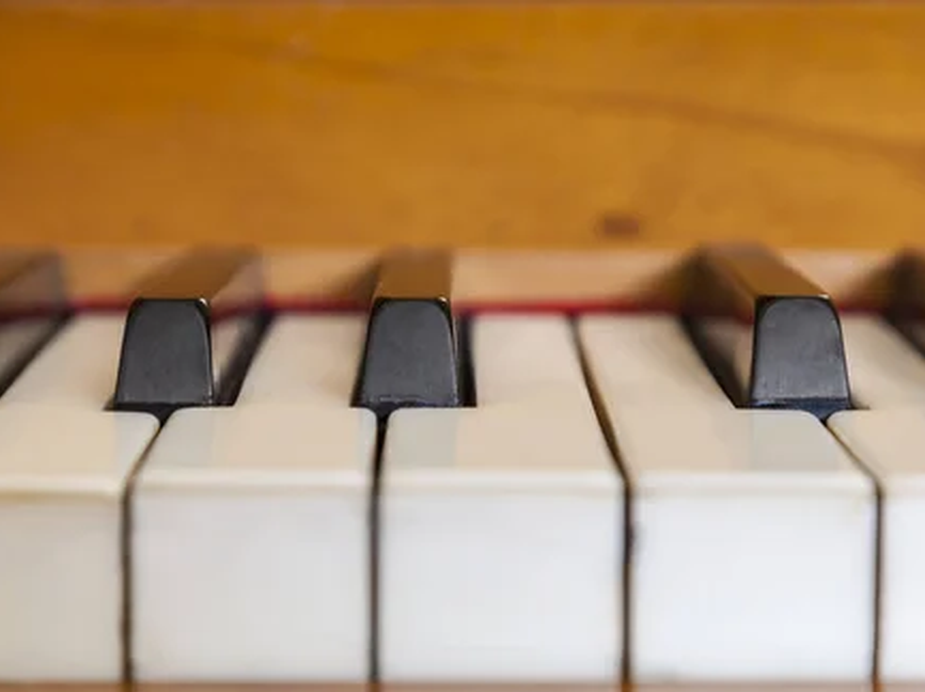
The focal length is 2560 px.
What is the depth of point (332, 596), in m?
0.26
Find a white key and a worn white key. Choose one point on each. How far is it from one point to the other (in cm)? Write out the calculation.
White key: at (733, 522), depth ≈ 25.4 cm
Worn white key: at (503, 522), depth ≈ 25.4 cm
Difference in the image plane ≈ 2.3 cm
Depth difference = 25.4 - 25.4 = 0.0 cm
Distance = √(difference in the image plane² + depth difference²) = √(2.3² + 0.0²) = 2.3 cm
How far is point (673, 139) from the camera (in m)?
0.34
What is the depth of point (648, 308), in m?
0.34
